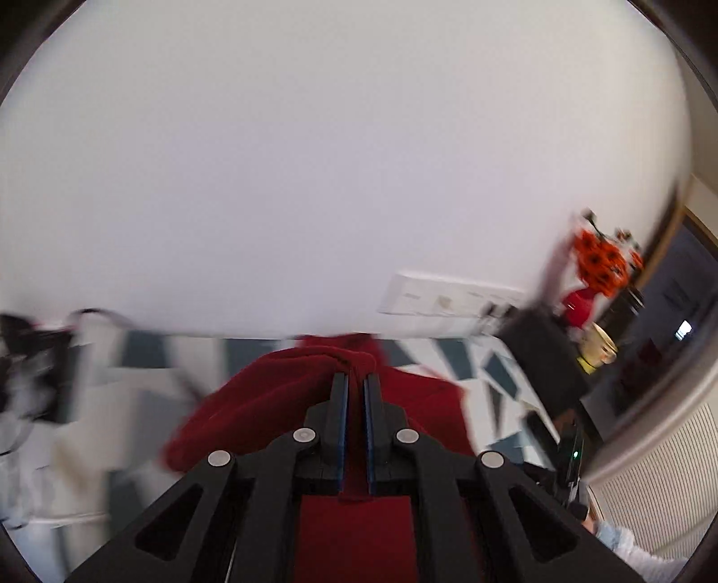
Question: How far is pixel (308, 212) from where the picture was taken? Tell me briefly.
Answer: 358 mm from the camera.

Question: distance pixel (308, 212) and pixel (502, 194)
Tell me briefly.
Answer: About 335 mm.

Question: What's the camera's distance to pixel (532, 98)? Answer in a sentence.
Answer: Pixel (532, 98) sits about 292 mm away.

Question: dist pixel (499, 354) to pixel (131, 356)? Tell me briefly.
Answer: Straight line: 796 mm.

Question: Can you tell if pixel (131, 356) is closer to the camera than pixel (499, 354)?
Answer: Yes

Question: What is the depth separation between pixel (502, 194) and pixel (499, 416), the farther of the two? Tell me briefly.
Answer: by 72 mm

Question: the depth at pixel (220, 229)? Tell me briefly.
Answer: Estimated at 334 mm.

